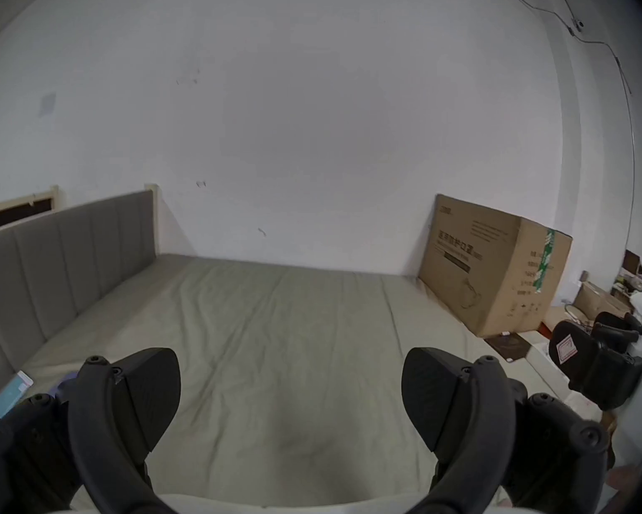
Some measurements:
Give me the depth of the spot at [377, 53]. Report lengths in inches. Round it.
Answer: 36 in.
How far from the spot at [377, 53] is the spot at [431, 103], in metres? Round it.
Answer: 0.39 m.
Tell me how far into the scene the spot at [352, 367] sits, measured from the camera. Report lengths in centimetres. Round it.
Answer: 61 cm.
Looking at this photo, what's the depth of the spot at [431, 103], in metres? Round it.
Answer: 1.03 m.
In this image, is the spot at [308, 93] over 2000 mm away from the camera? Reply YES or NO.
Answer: NO.
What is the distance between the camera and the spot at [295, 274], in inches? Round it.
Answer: 45 in.
